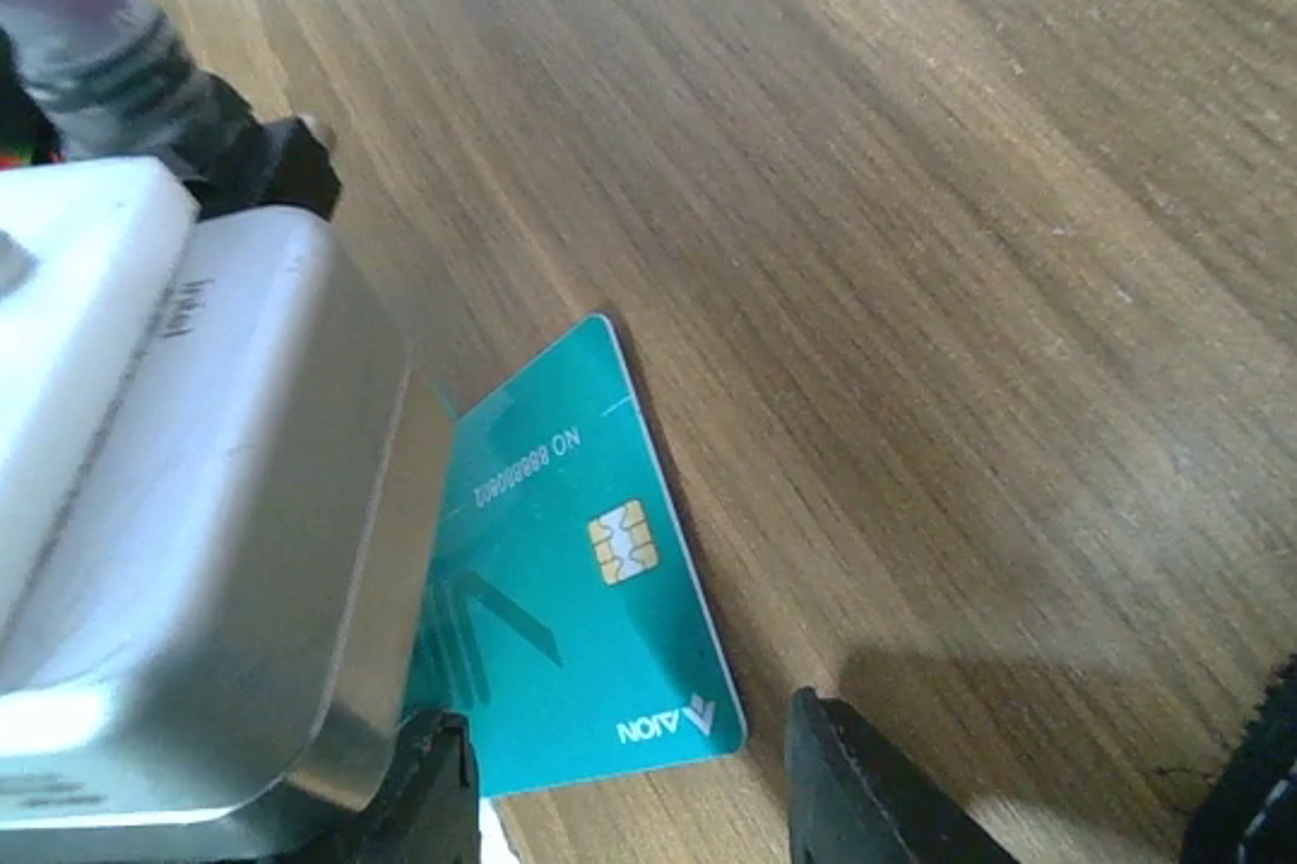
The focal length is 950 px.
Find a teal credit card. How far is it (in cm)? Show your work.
Position in the image: (564, 636)
Edges: (475, 408), (598, 778)
Span in the image = √((598 − 475)² + (778 − 408)²) = 390 px
True span ≈ 5.4 cm
Depth = focal length × true span / span in the image = 950 × 5.4 / 390 = 13.2 cm
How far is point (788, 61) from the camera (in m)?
0.095
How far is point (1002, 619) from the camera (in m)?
0.082
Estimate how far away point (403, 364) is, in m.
0.076
